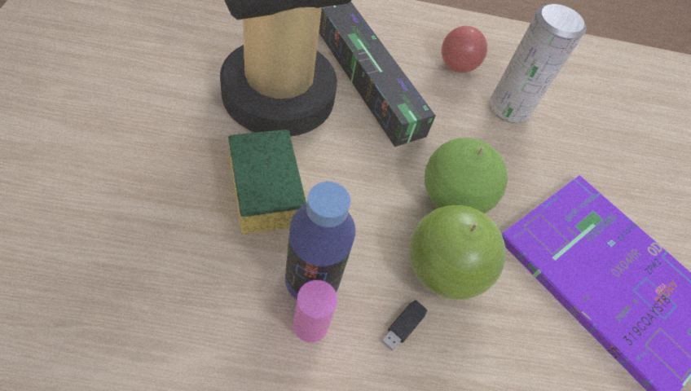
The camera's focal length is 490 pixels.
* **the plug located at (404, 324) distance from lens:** 43 cm
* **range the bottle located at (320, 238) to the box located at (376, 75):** 27 cm
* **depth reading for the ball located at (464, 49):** 59 cm
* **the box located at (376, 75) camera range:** 56 cm
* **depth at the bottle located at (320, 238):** 35 cm
